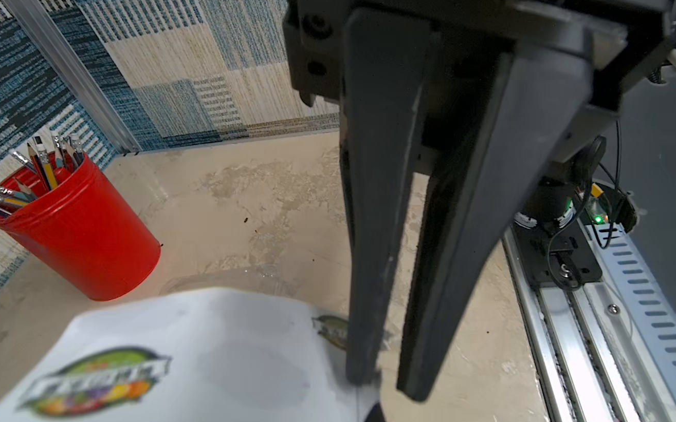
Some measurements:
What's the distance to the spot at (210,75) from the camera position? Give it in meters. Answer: 0.685 m
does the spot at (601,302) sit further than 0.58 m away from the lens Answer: nope
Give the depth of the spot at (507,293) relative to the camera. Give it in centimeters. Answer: 35.0 cm
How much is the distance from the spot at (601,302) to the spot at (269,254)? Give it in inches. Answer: 14.9 in
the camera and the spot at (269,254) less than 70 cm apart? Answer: yep
